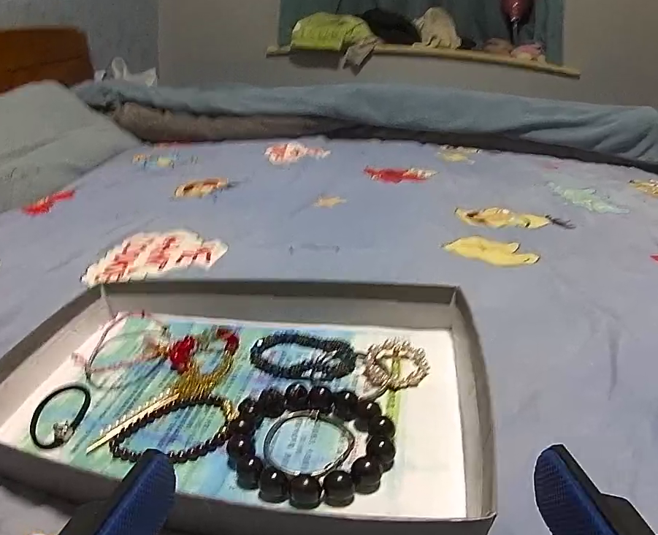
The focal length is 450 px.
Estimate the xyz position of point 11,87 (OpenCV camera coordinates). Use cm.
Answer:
(-109.5, -66.7, 118.1)

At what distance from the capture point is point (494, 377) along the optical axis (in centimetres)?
25.9

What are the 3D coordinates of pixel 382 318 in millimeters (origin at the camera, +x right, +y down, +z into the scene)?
(38, 36, 316)

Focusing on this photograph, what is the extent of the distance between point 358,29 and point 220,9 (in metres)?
0.770

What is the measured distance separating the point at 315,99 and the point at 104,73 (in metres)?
1.244

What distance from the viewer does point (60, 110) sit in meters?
1.063

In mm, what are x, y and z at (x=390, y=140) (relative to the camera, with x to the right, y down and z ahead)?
(162, -346, 1180)

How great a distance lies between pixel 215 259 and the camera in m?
0.461

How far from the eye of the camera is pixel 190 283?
33.8 centimetres

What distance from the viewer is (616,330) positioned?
0.970 feet

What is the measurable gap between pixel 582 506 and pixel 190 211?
0.624 metres

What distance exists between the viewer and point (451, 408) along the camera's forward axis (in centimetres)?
23.3

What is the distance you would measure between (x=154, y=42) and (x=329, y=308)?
2.502 meters

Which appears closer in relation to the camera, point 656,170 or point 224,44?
point 656,170

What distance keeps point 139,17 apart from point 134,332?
2.356m

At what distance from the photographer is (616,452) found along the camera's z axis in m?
0.185

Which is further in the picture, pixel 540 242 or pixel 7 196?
pixel 7 196

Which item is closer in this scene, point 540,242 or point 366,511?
point 366,511

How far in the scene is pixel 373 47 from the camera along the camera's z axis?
211.3 cm

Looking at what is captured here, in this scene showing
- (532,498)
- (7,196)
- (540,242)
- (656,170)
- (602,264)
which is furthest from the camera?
(656,170)

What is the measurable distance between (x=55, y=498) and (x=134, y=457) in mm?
51

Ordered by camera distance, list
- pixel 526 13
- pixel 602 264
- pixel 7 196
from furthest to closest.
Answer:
1. pixel 526 13
2. pixel 7 196
3. pixel 602 264

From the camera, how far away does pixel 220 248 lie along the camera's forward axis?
19.44 inches
